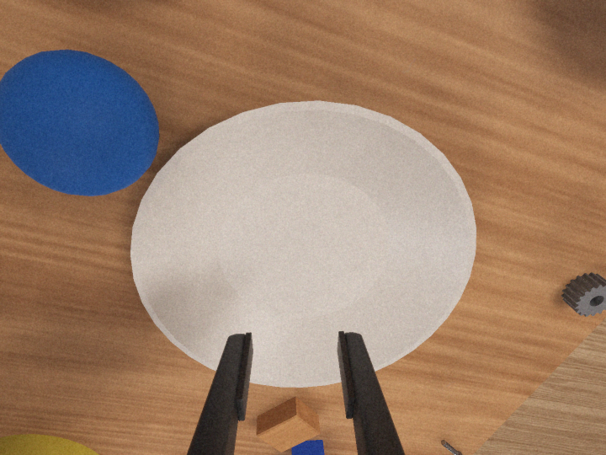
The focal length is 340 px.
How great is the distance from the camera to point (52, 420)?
0.23 m

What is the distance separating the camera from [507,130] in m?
0.15

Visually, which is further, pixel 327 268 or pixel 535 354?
pixel 535 354

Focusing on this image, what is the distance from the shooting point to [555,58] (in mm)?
137

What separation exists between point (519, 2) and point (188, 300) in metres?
0.18

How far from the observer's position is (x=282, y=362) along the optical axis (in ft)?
0.62

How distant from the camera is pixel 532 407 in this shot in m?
1.42

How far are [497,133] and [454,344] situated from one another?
5.18 inches

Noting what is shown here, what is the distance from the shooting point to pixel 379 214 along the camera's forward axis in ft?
0.53

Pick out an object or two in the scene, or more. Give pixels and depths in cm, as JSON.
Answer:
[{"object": "ball", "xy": [77, 123], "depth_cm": 9.6}, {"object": "gear", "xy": [586, 294], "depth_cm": 18.6}, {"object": "bolt", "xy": [450, 448], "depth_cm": 26.6}, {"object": "plate", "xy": [303, 240], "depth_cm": 16.6}, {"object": "block", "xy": [288, 425], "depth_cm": 22.0}]

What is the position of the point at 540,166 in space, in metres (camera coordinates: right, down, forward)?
(0.111, -0.028, 0.159)

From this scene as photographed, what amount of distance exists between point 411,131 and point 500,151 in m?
0.06

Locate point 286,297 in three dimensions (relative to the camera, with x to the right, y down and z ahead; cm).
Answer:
(-0.9, 3.7, 18.3)

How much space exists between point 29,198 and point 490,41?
20.2 cm

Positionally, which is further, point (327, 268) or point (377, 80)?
point (327, 268)

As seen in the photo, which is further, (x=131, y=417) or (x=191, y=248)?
(x=131, y=417)

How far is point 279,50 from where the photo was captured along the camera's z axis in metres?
0.13

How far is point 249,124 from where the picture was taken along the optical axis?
12.0cm
